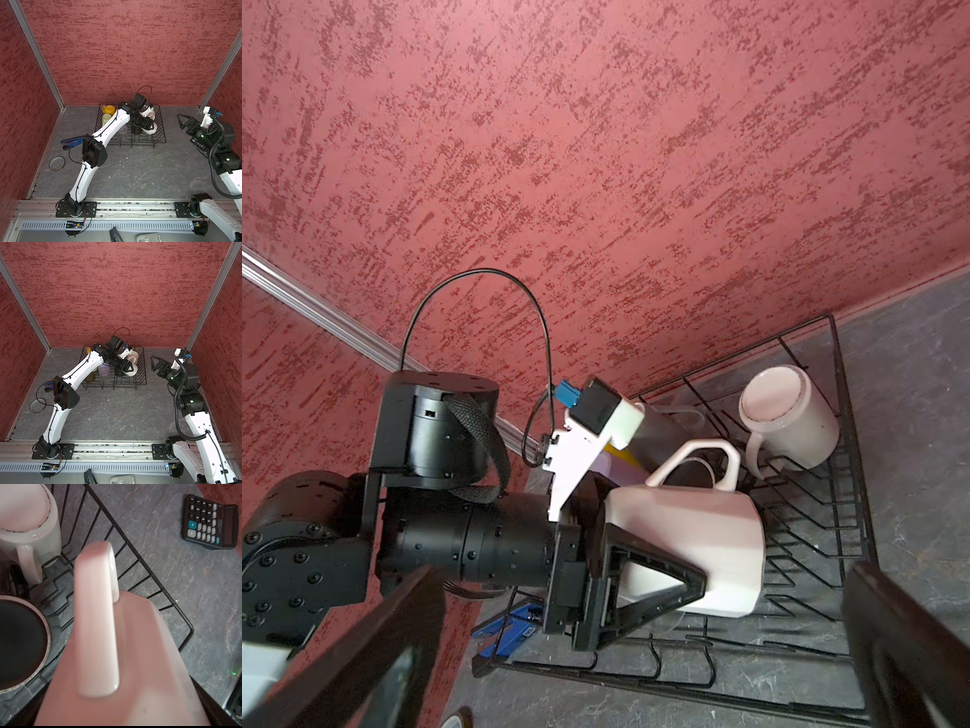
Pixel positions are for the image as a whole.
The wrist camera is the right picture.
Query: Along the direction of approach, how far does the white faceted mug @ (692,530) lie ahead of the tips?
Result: I'd say 0.137 meters.
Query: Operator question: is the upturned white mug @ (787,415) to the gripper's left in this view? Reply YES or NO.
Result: NO
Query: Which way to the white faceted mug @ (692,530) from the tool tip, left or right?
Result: I'd say right.
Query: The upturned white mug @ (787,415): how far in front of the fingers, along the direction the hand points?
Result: The upturned white mug @ (787,415): 0.276 meters.
